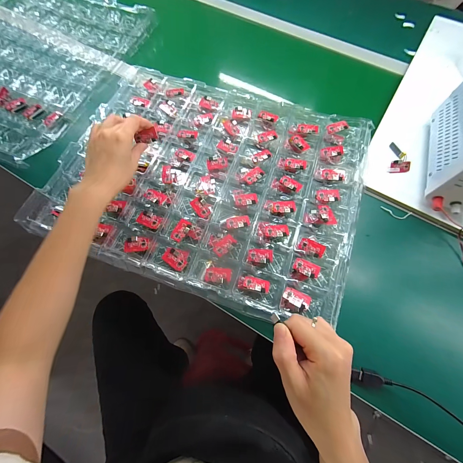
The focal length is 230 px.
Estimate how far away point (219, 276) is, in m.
0.330
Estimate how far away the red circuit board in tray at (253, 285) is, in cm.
32.5
